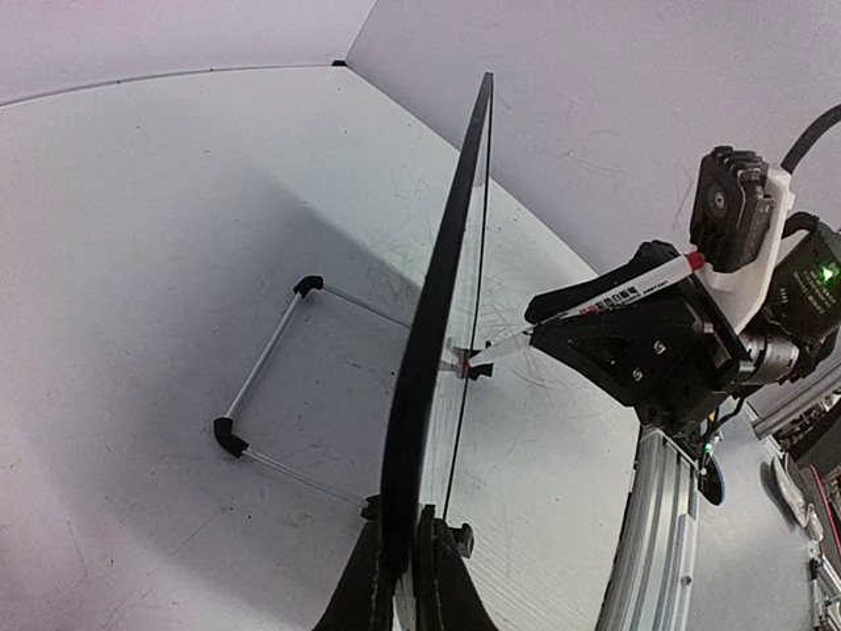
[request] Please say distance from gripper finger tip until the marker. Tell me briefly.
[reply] Straight-line range from the fingertips to the marker: 6.7 inches.
